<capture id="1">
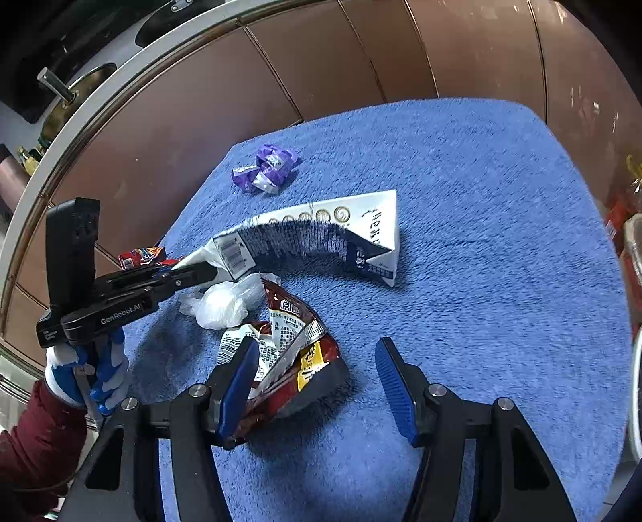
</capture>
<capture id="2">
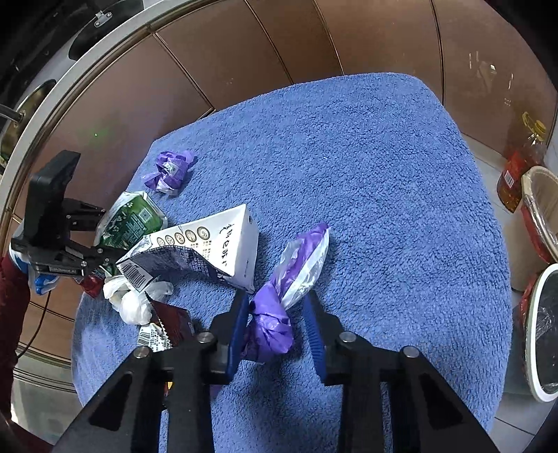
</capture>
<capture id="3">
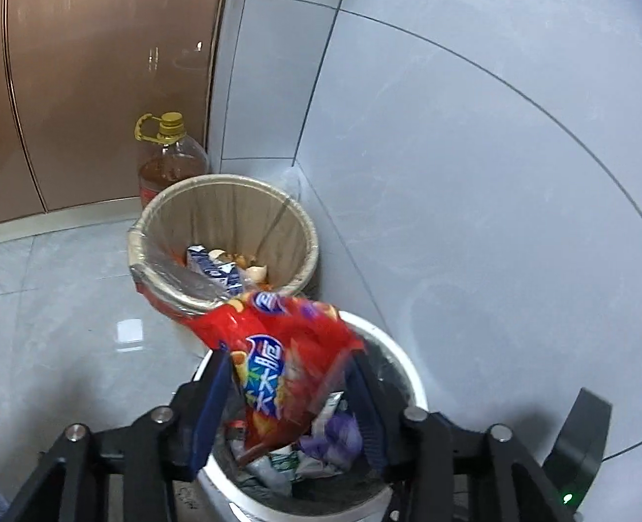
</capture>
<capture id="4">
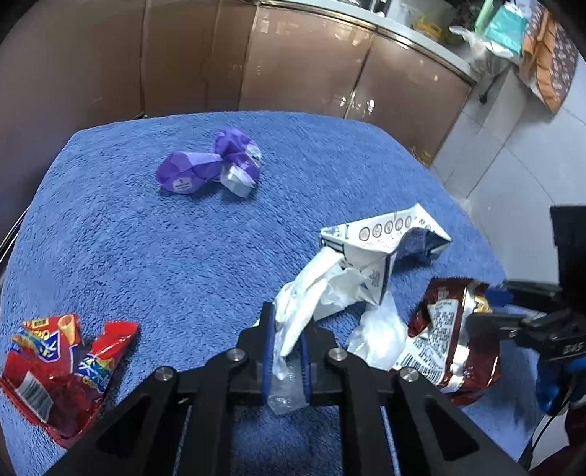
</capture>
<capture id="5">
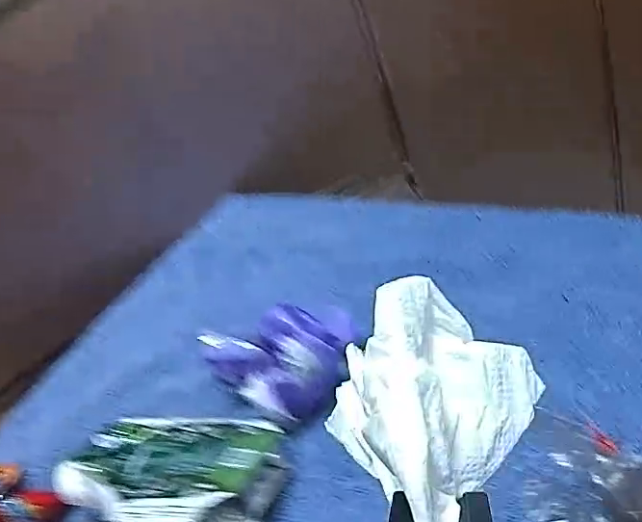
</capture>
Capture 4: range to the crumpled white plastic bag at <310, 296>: 11.4 cm.
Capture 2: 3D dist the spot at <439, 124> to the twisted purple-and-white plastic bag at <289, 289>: 21.3 cm.
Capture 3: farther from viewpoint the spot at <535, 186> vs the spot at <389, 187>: The spot at <389, 187>.
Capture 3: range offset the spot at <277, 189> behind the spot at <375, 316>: 12.1 cm.
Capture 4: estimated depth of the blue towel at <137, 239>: 14.8 cm.
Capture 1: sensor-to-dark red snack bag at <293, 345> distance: 12.4 cm.
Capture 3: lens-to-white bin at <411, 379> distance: 31.1 cm.
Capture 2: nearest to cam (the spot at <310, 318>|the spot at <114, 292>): The spot at <310, 318>.
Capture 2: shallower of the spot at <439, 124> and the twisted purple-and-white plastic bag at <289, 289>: The twisted purple-and-white plastic bag at <289, 289>.
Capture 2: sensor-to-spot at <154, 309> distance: 12.7 cm.
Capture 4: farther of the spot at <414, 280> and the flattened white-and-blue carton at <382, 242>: The spot at <414, 280>.
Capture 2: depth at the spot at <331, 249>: 14.0 cm.
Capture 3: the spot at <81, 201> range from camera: 58.1 cm.
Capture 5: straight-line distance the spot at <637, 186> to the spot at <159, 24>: 65.2 cm.
